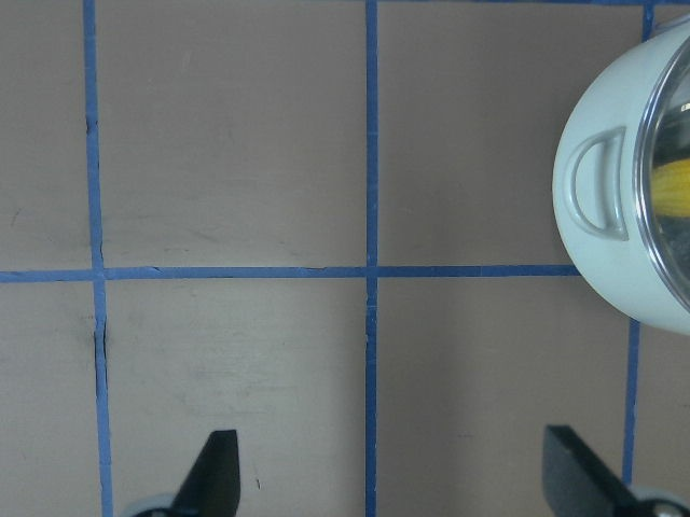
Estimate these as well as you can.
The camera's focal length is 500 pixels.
For the TCP to aim directly at the lid, the required in-plane correction is 24.1 cm right and 12.1 cm up.
The remaining forward travel before the fingers are even with the lid is 24.1 cm.
